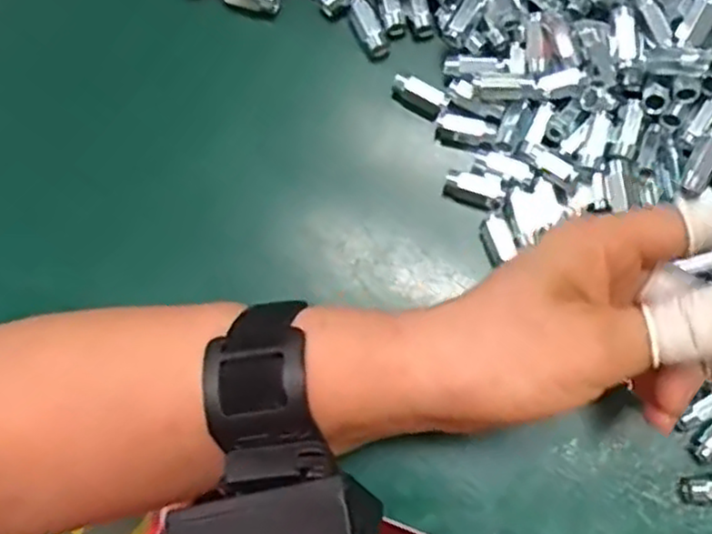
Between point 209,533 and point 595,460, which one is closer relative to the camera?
point 209,533

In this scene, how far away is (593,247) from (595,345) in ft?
0.111

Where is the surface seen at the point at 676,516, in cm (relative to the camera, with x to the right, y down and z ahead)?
(13.3, 10.3, 29.1)

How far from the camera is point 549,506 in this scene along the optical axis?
297 mm

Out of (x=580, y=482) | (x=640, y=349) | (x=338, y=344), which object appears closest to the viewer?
(x=640, y=349)

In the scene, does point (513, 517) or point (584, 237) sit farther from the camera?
point (513, 517)

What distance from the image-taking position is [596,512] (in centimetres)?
29.5

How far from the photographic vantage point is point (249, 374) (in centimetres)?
24.3

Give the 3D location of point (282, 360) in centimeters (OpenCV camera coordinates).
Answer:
(-2.4, 3.1, 24.3)

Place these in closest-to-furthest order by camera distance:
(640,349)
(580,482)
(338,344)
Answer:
(640,349)
(338,344)
(580,482)

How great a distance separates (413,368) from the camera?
0.770 ft

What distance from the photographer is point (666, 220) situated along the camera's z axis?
0.775 feet

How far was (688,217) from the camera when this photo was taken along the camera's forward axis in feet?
0.772

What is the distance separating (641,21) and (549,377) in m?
0.178

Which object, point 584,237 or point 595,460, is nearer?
point 584,237

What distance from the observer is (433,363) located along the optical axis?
0.233 meters

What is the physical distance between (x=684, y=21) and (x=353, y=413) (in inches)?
8.50

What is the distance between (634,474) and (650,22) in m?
0.195

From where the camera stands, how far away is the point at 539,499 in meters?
0.297

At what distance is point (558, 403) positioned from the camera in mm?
225

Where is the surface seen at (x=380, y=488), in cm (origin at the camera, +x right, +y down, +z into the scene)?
(1.1, 9.1, 29.9)

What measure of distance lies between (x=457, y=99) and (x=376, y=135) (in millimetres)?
423

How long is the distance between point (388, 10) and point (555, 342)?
187mm
